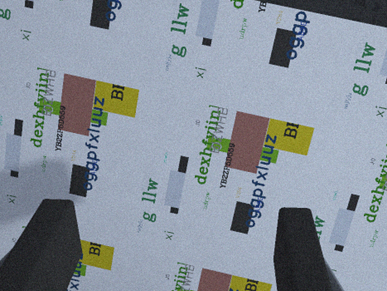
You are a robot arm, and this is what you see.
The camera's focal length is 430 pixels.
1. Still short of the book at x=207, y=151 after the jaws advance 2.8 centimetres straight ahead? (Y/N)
Y
